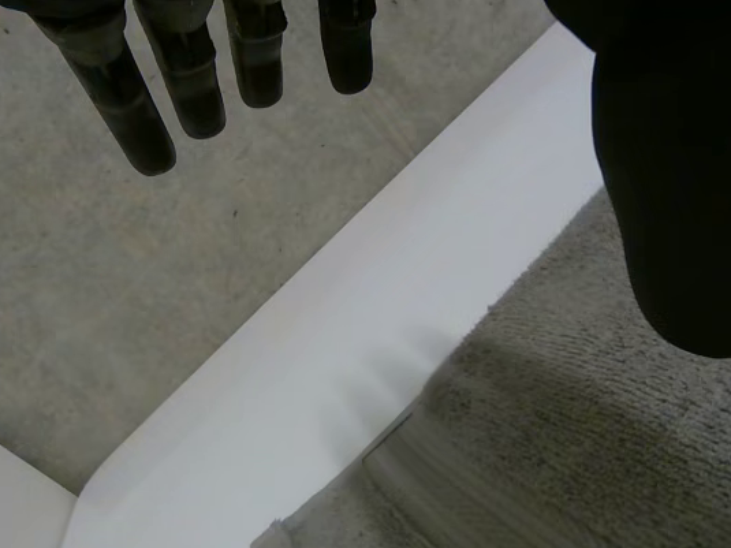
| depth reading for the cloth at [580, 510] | 16.4 centimetres |
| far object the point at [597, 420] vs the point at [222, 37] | the point at [222, 37] |
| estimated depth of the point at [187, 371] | 63.0 centimetres |
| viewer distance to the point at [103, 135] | 56.5 centimetres |
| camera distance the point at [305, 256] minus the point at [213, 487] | 29.3 centimetres |
